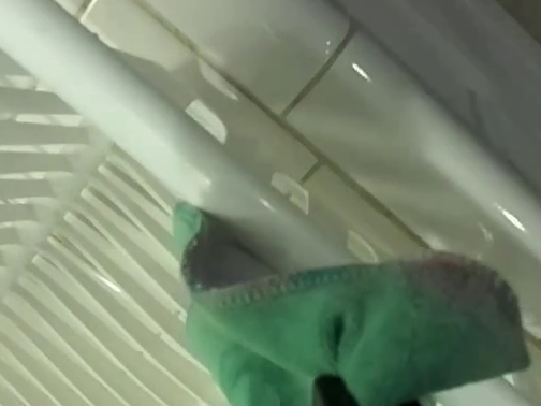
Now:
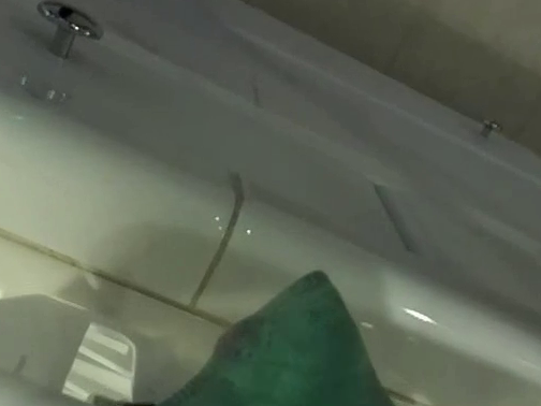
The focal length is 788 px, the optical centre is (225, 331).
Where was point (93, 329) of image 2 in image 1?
[197, 104]
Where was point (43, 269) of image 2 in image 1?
[164, 43]
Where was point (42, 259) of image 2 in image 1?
[165, 35]
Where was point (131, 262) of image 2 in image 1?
[242, 60]
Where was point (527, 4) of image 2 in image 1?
out of view
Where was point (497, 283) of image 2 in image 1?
out of view
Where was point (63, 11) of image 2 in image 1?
out of view
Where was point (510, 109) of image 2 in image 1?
out of view
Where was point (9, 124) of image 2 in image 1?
out of view
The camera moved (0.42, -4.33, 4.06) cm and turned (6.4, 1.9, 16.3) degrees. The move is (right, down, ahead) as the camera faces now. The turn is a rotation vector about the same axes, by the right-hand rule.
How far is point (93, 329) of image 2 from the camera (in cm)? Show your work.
Same point in image 1: (197, 104)
Lens distortion: small
With the camera's turn undone = (197, 104) rotated by (-6.4, -1.9, -16.3) degrees = (123, 215)
Disparity in y = 215 − 329 = -114 px
Pixels from centre = 215 − 331 = -116 px
Depth = (focal length × move down − pixels from centre × move ahead) / disparity = (788 × (-4.33) − (-116) × 4.06) / (-114) = (-3412.04 − (-470.96)) / (-114) = -2941.08 / (-114) = 25.8 cm
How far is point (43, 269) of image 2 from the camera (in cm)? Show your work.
Same point in image 1: (164, 43)
Lens distortion: small
With the camera's turn undone = (164, 43) rotated by (-6.4, -1.9, -16.3) degrees = (76, 168)
Disparity in y = 168 − 269 = -101 px
Pixels from centre = 168 − 331 = -163 px
Depth = (focal length × move down − pixels from centre × move ahead) / disparity = (788 × (-4.33) − (-163) × 4.06) / (-101) = (-3412.04 − (-661.78)) / (-101) = -2750.26 / (-101) = 27.2 cm
